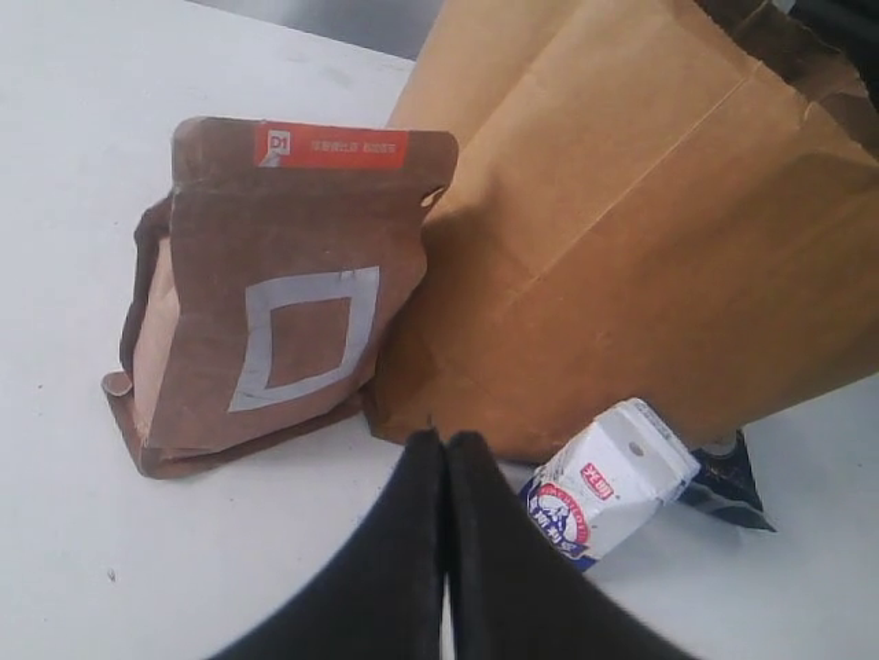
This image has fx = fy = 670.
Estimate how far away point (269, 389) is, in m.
0.282
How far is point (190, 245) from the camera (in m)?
0.225
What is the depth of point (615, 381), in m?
0.333
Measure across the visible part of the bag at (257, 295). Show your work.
Actual size ≈ 11.0 cm
Edge pixels: (136, 270), (388, 323)
Size in the image = √((388 − 136)² + (323 − 270)²) = 258 px
